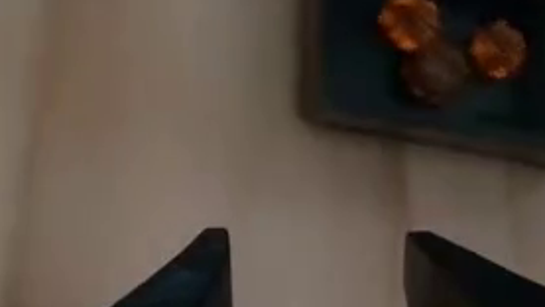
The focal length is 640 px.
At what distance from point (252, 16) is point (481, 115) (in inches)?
4.07

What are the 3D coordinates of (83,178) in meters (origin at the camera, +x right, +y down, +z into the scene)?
(-0.059, 0.008, 0.201)

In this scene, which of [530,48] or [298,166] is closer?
[298,166]

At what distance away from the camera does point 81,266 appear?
0.194 metres

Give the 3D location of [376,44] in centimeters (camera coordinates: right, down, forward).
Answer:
(4.2, -4.3, 25.4)

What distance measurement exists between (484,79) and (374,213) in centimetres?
8.1

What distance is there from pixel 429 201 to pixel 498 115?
5.3 centimetres

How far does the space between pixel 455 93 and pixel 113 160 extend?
13.9cm

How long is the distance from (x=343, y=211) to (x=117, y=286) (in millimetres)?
84

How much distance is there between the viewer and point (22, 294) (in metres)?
0.186

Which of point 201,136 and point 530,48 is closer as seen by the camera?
point 201,136

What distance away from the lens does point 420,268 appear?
0.100m

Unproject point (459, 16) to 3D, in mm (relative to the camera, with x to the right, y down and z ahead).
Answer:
(80, -58, 271)

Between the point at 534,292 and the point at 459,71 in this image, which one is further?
the point at 459,71

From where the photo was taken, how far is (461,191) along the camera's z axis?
25.3 cm

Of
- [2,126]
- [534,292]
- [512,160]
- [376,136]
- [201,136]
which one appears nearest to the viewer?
[534,292]

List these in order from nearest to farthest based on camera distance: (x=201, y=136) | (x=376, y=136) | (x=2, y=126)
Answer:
(x=2, y=126) < (x=201, y=136) < (x=376, y=136)

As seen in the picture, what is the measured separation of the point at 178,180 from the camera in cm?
21.2

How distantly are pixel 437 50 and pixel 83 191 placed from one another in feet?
0.479

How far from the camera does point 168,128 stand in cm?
21.5

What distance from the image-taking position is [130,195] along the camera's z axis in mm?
205

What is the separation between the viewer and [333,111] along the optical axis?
210 millimetres

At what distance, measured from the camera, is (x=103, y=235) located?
19.9cm
